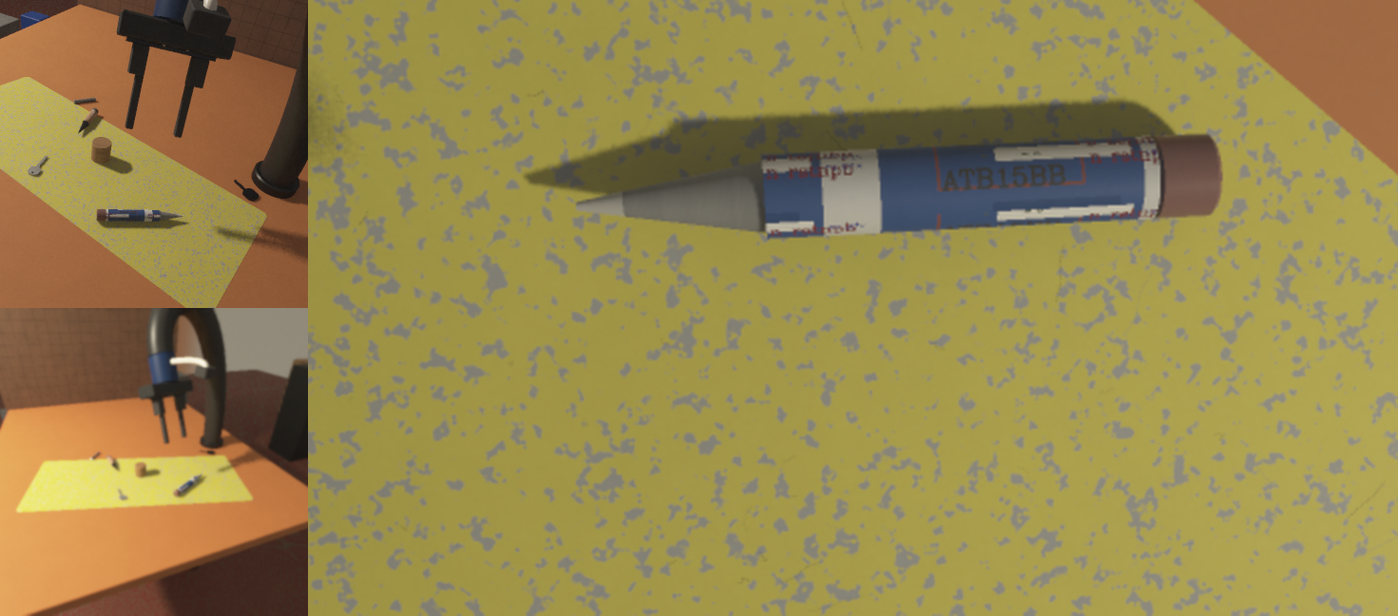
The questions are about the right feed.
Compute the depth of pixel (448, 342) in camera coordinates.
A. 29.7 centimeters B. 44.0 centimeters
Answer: A
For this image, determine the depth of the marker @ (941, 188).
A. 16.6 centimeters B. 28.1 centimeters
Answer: B
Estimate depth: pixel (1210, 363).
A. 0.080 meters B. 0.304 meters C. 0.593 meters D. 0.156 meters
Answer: B
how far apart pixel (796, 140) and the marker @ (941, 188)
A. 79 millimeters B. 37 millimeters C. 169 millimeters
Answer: B
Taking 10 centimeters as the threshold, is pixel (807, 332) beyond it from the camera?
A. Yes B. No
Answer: A
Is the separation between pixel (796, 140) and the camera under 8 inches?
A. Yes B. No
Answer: B
